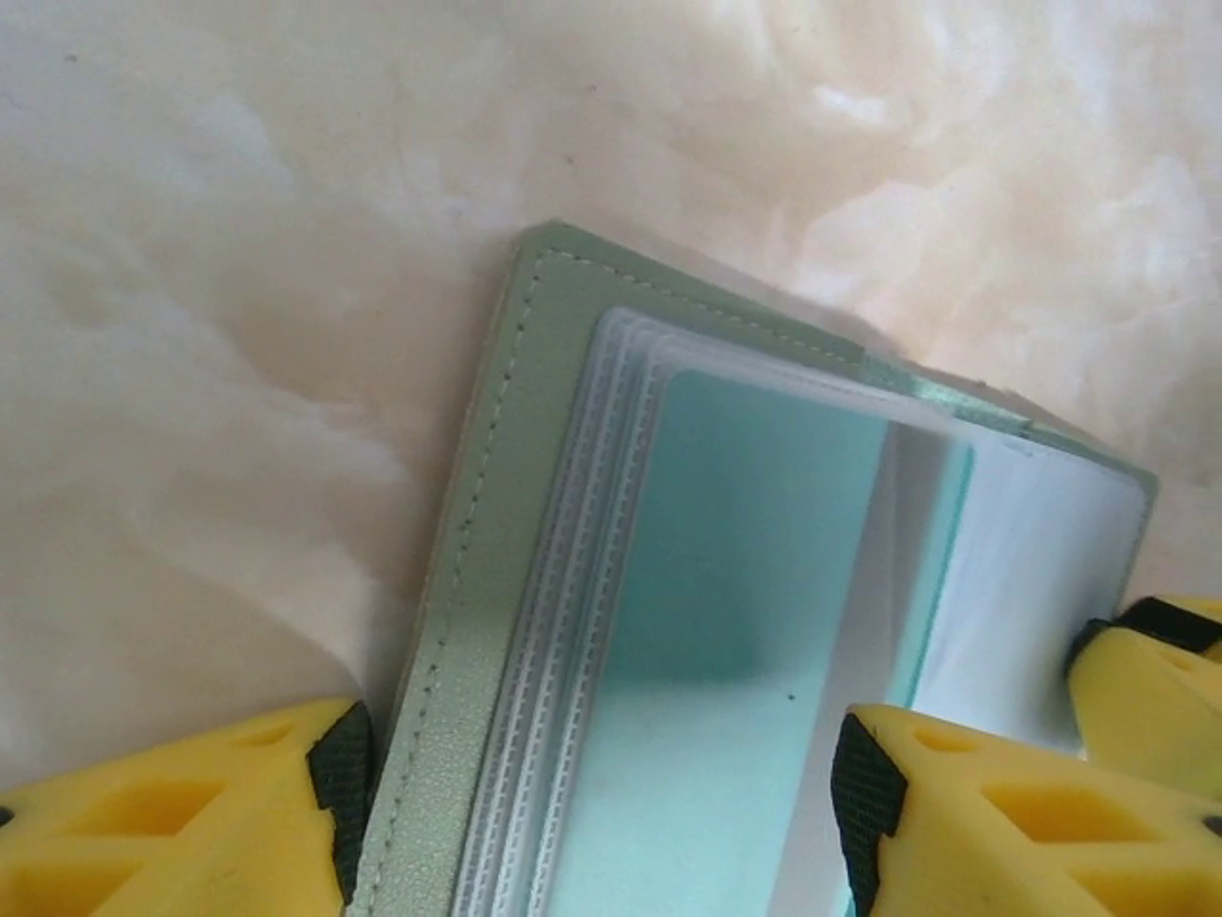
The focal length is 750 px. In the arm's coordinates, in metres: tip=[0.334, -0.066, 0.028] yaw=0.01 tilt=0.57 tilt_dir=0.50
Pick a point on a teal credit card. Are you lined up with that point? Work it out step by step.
Teal credit card: at (764, 631)
Going straight down, the gripper lands at: (574, 709)
Offset right in the picture ≈ 0.029 m
Offset up in the picture ≈ 0.007 m
Picture right, in the arm's axes = (cos(yaw), sin(yaw)) = (cos(0.01), sin(0.01)) = (1.000, 0.010)
Picture up, in the arm's axes = (-sin(yaw), cos(yaw)) = (-0.010, 1.000)
Move = offset right × picture right + offset up × picture up = 0.029 × (1.000, 0.010) + 0.007 × (-0.010, 1.000) = (0.029, 0.007) m
Target = tip + move = (0.334, -0.066) + (0.029, 0.007) = (0.363, -0.059) m
Length of the move = √(0.029² + 0.007²) = 0.030 m
Lined up (within 0.02 m)? 0.030 ≥ 0.02, so no
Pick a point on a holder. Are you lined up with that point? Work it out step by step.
Holder: at (596, 784)
Going straight down, the gripper lands at: (574, 709)
Offset right in the picture ≈ 0.003 m
Offset up in the picture ≈ -0.012 m
Picture right, in the arm's axes = (cos(yaw), sin(yaw)) = (cos(0.01), sin(0.01)) = (1.000, 0.010)
Picture up, in the arm's axes = (-sin(yaw), cos(yaw)) = (-0.010, 1.000)
Move = offset right × picture right + offset up × picture up = 0.003 × (1.000, 0.010) + (-0.012) × (-0.010, 1.000) = (0.003, -0.012) m
Target = tip + move = (0.334, -0.066) + (0.003, -0.012) = (0.337, -0.078) m
Length of the move = √(0.003² + (-0.012)²) = 0.012 m
Lined up (within 0.02 m)? 0.012 < 0.02, so yes
